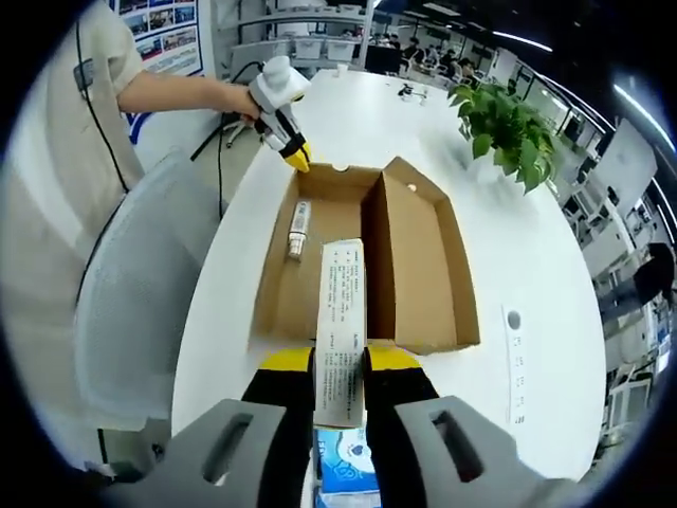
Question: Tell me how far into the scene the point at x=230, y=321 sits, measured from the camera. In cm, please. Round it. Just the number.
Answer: 30

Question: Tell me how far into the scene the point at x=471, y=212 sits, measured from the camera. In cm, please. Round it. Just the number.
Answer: 48

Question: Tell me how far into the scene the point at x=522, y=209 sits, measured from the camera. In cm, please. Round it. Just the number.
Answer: 52

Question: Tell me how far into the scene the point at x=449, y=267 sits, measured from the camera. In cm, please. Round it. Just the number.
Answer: 36

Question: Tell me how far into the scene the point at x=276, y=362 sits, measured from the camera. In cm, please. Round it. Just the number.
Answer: 9

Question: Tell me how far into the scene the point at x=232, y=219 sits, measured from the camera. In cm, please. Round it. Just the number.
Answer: 40

